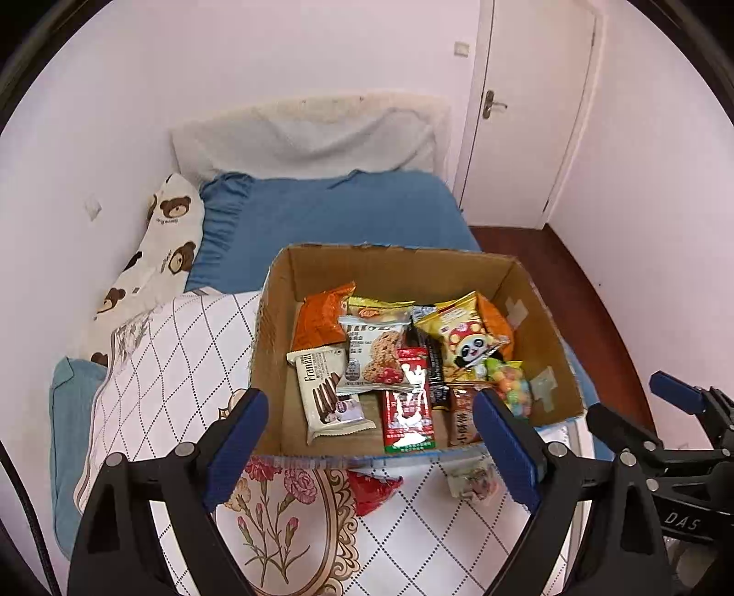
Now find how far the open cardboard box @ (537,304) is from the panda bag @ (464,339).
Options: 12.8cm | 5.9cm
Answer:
12.8cm
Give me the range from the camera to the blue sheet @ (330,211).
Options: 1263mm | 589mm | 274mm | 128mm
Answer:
1263mm
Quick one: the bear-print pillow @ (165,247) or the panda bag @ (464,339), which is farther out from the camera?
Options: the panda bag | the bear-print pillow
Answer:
the bear-print pillow
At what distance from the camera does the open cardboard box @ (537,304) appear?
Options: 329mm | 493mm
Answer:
329mm
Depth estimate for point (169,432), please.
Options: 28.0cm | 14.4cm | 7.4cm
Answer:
28.0cm
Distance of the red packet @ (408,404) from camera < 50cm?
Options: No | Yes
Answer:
Yes
